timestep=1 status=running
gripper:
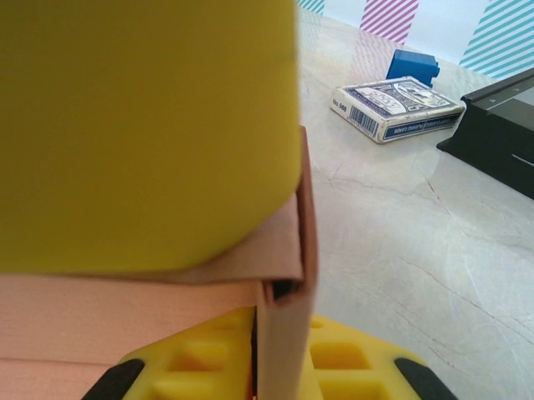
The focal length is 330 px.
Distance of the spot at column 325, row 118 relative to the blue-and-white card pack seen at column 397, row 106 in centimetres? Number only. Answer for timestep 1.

5.7

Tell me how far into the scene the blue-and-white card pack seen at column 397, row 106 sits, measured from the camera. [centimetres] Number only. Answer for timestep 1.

25.9

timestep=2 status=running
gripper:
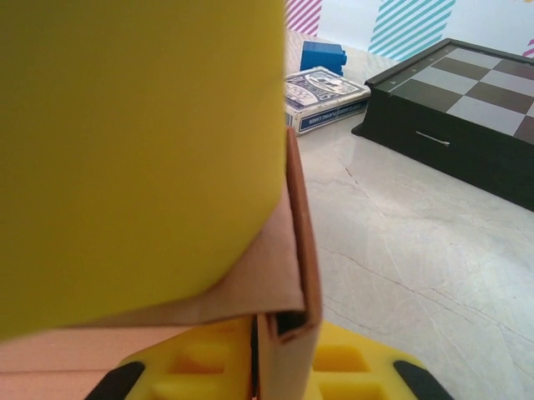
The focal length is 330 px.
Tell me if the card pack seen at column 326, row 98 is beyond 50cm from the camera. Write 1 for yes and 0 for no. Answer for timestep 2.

0

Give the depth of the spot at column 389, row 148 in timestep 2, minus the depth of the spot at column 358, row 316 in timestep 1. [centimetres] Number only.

10.5

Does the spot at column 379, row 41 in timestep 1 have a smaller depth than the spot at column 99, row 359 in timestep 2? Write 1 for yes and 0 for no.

0

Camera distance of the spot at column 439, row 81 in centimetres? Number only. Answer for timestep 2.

25.1

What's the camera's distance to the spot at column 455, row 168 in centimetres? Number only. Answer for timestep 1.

23.6

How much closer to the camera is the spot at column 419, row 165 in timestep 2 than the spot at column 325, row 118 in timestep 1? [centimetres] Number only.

4.1

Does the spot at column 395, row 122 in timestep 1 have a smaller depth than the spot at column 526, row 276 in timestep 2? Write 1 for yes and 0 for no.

0

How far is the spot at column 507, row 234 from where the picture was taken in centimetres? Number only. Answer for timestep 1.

18.9

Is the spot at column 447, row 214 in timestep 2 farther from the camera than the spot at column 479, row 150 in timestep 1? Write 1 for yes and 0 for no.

0

